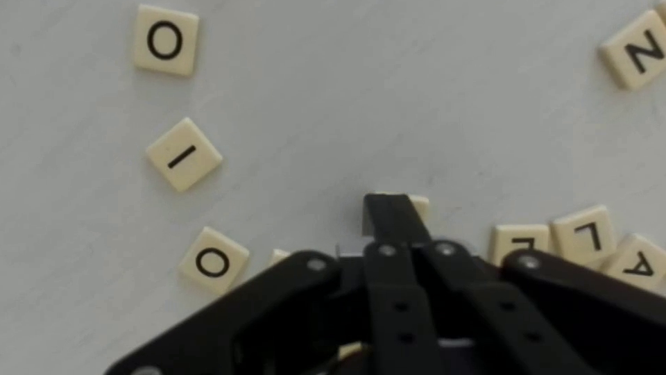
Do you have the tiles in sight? yes
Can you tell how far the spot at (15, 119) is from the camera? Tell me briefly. Roughly 6 inches from the viewpoint.
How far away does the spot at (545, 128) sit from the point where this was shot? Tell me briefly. Roughly 7 inches.
